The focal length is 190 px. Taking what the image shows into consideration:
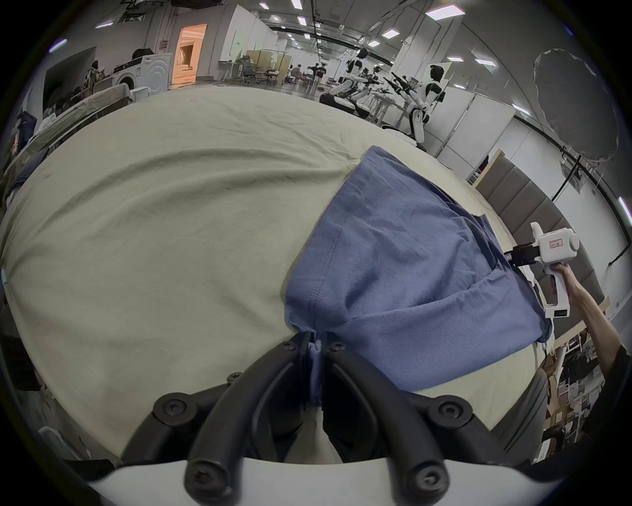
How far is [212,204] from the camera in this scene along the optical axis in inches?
5.38

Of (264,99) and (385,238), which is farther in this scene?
(264,99)

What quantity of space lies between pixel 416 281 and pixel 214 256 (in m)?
0.162

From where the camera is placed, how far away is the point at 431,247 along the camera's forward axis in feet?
0.641

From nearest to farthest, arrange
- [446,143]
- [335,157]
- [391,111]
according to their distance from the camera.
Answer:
[335,157], [446,143], [391,111]

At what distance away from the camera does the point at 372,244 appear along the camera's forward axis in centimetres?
15.0

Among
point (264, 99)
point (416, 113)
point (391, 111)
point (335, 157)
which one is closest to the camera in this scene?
point (335, 157)

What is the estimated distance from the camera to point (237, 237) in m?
0.127

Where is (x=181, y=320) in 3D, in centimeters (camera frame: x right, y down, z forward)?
(-7.6, 3.8, 8.4)

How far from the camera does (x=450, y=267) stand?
18.4 centimetres

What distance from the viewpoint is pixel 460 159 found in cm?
214.9

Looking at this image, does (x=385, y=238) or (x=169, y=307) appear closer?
(x=169, y=307)

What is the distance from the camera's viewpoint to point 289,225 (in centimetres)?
14.9

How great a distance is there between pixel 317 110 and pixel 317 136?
36.4 centimetres

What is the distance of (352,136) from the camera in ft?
1.357

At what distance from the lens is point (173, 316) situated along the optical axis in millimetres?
83

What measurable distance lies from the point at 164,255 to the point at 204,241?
0.104ft

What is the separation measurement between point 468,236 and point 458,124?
3.626 meters

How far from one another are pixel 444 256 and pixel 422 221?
62 millimetres

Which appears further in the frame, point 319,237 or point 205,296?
point 319,237

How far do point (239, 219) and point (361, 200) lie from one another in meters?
0.130

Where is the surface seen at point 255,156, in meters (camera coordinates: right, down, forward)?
(-0.074, -0.119, 0.201)

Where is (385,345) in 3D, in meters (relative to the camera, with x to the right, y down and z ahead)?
(0.041, 0.055, 0.099)
